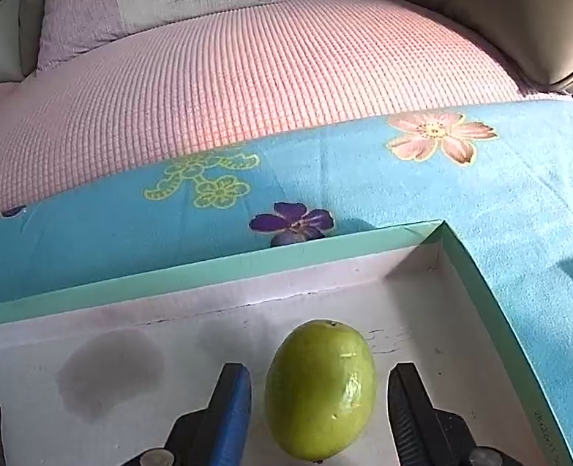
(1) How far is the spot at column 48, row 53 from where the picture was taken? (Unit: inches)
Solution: About 24.1 inches
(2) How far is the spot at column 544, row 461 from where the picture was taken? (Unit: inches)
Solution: About 5.0 inches
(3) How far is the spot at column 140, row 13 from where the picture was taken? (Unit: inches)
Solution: About 23.6 inches
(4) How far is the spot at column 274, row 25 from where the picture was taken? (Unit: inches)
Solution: About 20.2 inches
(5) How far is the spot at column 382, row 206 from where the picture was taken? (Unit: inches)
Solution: About 10.3 inches
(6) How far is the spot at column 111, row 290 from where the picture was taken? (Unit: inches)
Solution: About 8.2 inches
